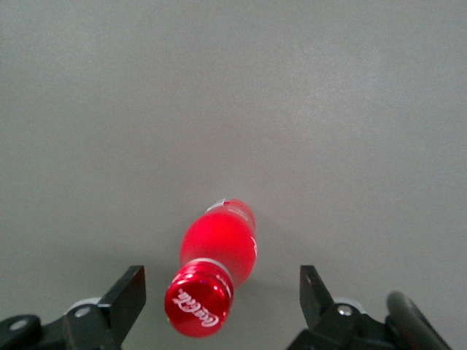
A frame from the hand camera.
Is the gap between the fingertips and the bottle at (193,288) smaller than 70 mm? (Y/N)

Y

